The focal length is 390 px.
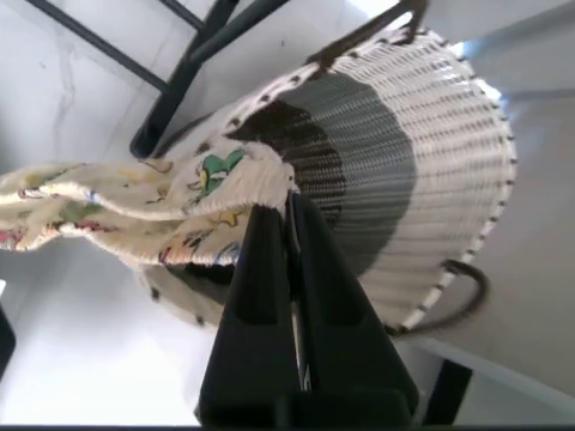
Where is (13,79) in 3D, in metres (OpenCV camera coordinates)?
(-0.448, -0.223, 0.589)

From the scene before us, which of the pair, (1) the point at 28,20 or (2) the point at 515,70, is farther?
(2) the point at 515,70

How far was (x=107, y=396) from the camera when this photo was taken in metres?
0.733

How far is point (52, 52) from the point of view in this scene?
613 mm

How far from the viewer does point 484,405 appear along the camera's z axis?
45.49 inches

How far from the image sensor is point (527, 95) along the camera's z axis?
3.902 feet

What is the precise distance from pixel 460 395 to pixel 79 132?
126.2 cm

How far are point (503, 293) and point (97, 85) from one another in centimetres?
108.2

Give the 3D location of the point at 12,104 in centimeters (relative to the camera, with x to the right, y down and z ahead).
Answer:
(-45.3, -18.3, 59.3)

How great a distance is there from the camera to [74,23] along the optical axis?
2.049 ft

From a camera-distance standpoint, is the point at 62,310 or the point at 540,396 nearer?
the point at 62,310

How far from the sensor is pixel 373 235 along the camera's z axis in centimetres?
67.0

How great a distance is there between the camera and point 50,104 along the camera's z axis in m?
0.623

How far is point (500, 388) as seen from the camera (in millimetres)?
1136

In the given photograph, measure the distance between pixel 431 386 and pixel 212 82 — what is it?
1135 millimetres

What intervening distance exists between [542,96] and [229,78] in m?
0.925

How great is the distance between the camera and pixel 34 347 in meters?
0.651

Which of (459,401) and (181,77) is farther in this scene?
(459,401)

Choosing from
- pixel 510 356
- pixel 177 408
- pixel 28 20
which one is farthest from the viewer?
pixel 510 356

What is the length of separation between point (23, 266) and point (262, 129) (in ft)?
1.654

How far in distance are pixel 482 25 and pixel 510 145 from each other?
1.912 ft

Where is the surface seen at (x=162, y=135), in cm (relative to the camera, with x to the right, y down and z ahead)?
(-24.0, -15.3, 72.4)

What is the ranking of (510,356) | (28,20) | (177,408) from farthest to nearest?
(510,356)
(177,408)
(28,20)
